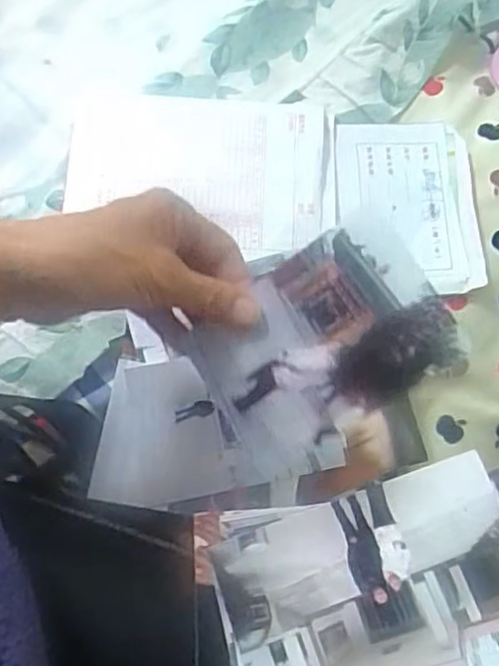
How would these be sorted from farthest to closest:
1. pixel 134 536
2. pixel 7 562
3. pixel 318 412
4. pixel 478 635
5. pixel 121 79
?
pixel 121 79, pixel 134 536, pixel 318 412, pixel 7 562, pixel 478 635

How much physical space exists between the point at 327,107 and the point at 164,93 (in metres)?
0.127

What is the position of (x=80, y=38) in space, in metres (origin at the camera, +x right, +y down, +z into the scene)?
(-0.138, -0.239, 0.558)

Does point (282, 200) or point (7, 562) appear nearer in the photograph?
point (7, 562)

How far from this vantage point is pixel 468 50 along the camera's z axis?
0.561m

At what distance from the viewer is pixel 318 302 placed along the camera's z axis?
34.3 cm

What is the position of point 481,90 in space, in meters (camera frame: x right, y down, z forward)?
(0.193, -0.202, 0.555)

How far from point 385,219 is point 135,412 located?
0.745ft

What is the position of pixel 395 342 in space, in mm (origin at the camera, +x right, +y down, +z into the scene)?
(71, 5, 328)

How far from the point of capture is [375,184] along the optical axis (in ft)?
1.656

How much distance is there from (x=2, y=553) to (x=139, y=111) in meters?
0.345

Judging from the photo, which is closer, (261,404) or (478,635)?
(478,635)

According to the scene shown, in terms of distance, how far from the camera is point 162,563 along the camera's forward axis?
38.9 cm

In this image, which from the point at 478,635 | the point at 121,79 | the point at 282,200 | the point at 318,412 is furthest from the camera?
the point at 121,79

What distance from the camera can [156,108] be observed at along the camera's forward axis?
52.4cm

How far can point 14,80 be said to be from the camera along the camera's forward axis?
0.551 metres

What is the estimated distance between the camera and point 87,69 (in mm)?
549

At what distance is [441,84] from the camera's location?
554 millimetres

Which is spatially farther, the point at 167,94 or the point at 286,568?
the point at 167,94

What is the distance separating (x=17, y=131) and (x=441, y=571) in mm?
442

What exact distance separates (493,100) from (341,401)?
34.5cm

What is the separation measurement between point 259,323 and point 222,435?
0.358 ft

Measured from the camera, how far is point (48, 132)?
1.742ft
